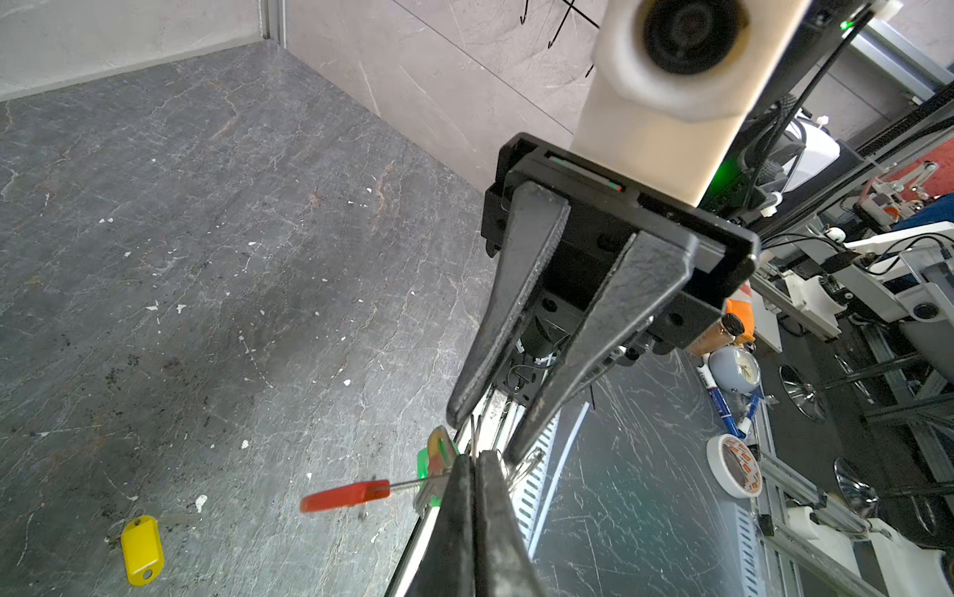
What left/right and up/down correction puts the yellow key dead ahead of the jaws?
277 mm left and 225 mm down
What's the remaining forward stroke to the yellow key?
approx. 98 mm
